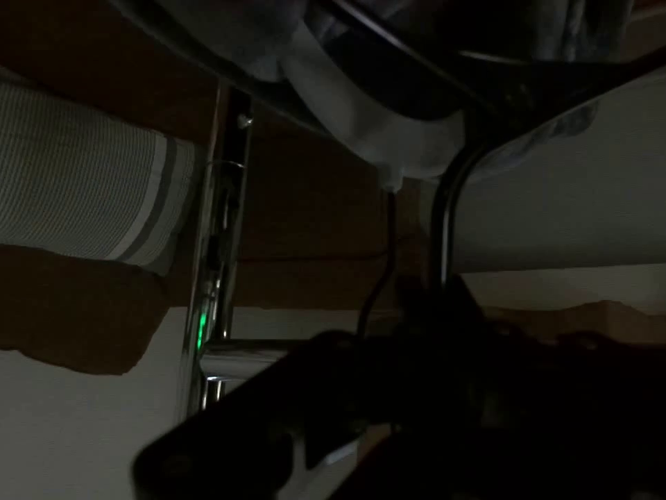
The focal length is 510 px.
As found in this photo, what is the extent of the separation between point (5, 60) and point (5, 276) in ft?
1.34

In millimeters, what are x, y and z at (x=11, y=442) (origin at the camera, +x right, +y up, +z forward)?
(-788, -470, 1251)

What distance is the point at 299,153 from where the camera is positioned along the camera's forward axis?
0.96 meters

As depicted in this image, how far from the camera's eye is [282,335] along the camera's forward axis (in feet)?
4.88

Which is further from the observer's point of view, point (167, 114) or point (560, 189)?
point (560, 189)

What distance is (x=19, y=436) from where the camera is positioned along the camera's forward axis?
1.26 meters

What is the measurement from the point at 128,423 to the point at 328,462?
5.132ft

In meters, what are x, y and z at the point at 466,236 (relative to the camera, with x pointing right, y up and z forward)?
(0.309, 0.031, 1.176)

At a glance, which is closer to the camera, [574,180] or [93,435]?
[574,180]

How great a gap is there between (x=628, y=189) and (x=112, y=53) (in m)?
0.97

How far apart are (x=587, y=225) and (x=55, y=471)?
1424 millimetres

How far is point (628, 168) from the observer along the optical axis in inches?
40.79

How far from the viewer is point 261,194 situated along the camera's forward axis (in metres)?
0.99

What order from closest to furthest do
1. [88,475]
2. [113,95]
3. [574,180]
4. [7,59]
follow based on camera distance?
1. [7,59]
2. [113,95]
3. [574,180]
4. [88,475]

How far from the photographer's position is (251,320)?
1561mm

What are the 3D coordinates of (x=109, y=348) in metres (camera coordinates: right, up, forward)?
(-0.508, -0.224, 1.157)

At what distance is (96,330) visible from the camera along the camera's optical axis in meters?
1.11

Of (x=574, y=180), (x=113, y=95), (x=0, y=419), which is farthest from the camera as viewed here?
(x=0, y=419)

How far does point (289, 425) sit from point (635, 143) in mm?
1159

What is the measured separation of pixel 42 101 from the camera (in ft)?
2.65

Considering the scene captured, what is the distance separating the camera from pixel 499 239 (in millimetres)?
1138

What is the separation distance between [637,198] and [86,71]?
1.02m

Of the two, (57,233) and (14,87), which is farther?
(57,233)
